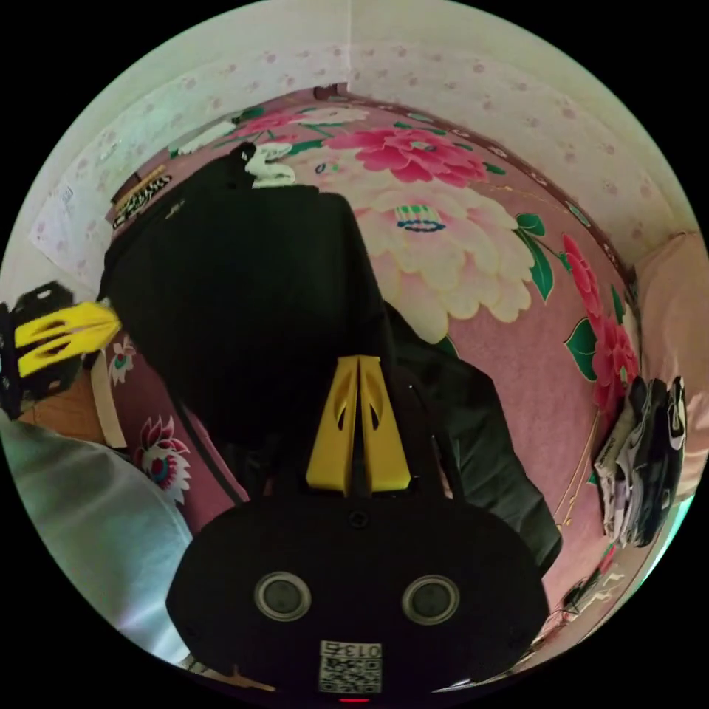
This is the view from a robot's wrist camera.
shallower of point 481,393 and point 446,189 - Point 481,393.
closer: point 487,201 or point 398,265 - Point 398,265.
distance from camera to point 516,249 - 42.1 cm.
